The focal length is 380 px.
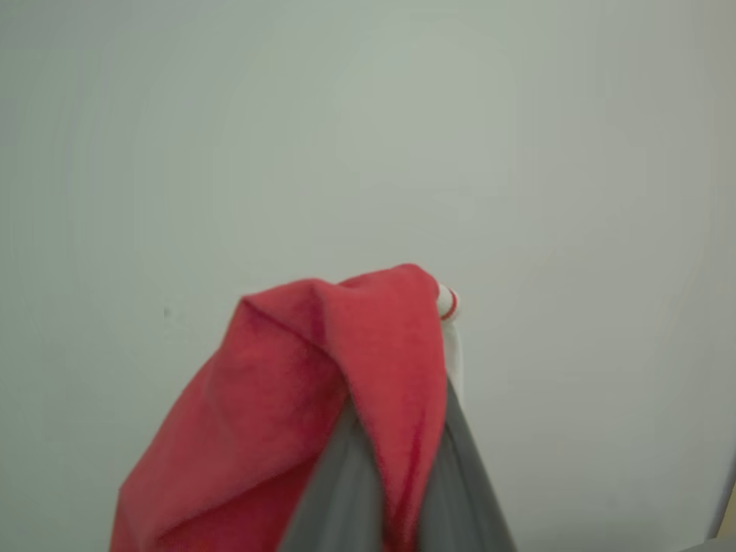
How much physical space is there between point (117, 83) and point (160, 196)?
4.83 inches

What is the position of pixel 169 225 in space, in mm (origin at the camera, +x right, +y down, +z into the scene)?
(-224, -57, 452)

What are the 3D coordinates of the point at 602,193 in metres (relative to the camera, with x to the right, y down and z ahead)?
(0.358, -0.128, 0.546)

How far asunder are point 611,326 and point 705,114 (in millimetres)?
375

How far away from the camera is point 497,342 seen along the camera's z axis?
1.846 feet

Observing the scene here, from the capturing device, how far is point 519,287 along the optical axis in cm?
55.1

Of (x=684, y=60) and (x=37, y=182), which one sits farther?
(x=684, y=60)

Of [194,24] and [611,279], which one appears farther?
[611,279]

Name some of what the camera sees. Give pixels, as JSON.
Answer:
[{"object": "red garment", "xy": [286, 368]}]

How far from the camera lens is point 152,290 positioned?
17.90 inches

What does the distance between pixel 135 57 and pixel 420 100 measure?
31.5 centimetres

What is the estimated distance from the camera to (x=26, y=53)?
411 mm

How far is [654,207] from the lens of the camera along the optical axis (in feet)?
1.849

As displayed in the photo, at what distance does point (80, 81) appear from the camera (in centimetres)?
42.3

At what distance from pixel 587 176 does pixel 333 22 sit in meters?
0.402

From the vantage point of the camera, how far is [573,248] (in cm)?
55.4

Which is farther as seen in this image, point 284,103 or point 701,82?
point 701,82

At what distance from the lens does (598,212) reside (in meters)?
0.551
